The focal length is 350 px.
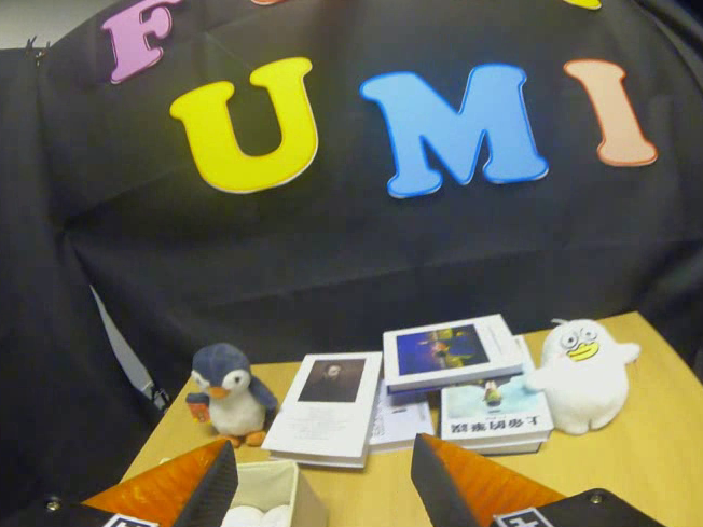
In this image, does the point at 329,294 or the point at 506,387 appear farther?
the point at 329,294

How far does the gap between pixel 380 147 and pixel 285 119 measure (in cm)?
21.8

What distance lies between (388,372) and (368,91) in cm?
65.0

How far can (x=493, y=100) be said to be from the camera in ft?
2.142

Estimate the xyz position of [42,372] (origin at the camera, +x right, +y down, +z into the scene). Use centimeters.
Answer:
(-81.2, 29.7, 62.2)

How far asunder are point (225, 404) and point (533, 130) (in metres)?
0.883

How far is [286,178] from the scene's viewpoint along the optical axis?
76.6 cm

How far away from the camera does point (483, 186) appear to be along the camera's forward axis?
0.729 m

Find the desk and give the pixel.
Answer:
(646, 467)

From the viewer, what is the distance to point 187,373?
0.989 meters

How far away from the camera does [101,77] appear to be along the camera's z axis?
2.188 ft

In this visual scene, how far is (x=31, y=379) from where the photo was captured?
580mm

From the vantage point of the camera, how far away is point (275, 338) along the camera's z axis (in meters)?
0.911

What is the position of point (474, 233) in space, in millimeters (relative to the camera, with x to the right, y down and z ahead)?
(279, -84, 769)

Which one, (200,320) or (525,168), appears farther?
(200,320)

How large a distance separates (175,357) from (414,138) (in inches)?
38.07

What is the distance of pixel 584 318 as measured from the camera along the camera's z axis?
80.1 cm

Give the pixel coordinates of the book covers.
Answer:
(334, 402)

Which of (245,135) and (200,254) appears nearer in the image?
(245,135)
